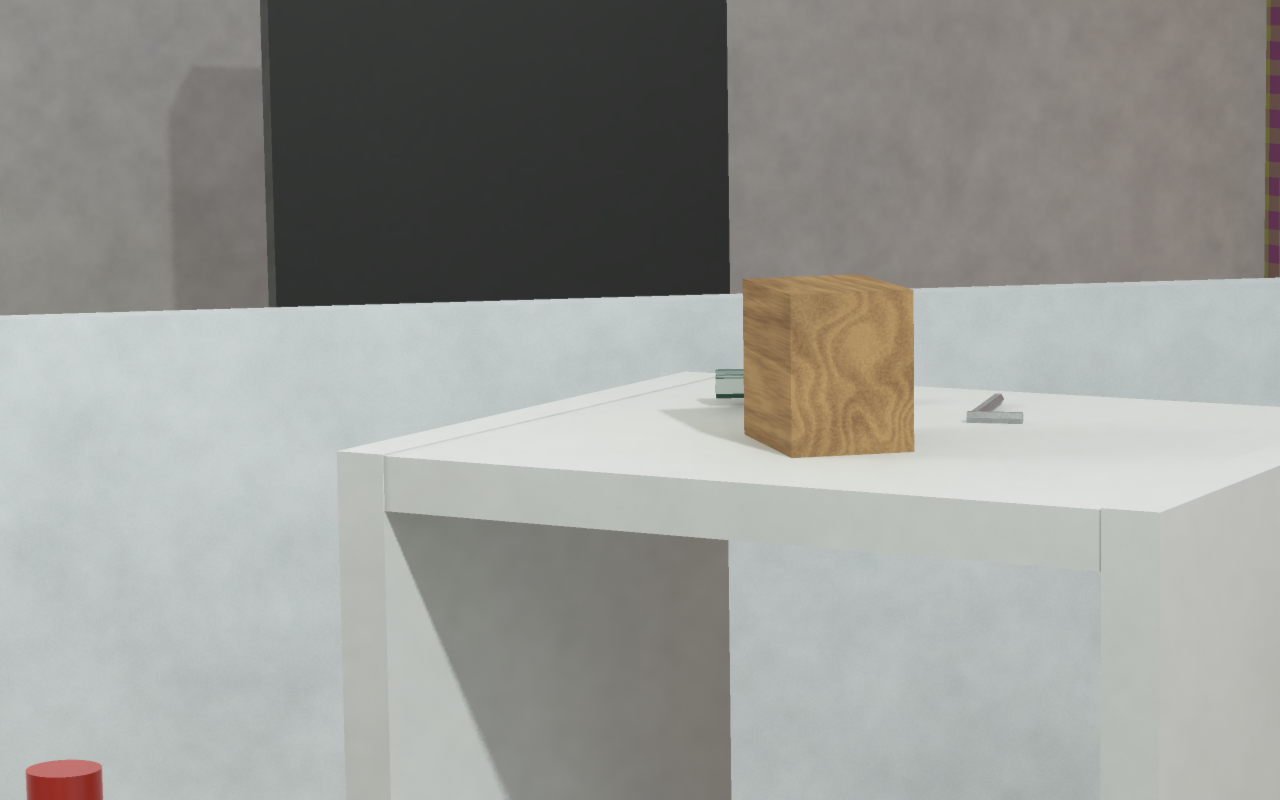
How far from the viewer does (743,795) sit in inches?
63.76

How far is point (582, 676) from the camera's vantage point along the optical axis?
1.158m

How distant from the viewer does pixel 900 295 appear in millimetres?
1033

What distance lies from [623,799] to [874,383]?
222mm

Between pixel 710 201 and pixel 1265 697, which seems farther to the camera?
pixel 710 201

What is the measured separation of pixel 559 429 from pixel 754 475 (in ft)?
0.388

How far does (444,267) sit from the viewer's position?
3.044m

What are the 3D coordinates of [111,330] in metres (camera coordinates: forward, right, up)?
(1.549, -0.239, 0.031)

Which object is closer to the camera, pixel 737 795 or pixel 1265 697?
pixel 1265 697

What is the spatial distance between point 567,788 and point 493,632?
0.247 feet

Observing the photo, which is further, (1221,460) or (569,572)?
(569,572)

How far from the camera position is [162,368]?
155.4 centimetres

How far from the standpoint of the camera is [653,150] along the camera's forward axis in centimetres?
305.8

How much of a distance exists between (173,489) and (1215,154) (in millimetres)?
2875

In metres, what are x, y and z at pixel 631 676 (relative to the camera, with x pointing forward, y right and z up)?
(1.186, -0.003, -0.096)

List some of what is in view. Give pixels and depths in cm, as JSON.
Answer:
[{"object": "block", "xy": [828, 365], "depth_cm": 103.0}]

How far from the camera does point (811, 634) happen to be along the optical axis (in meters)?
1.614

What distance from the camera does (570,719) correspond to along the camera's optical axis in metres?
1.153
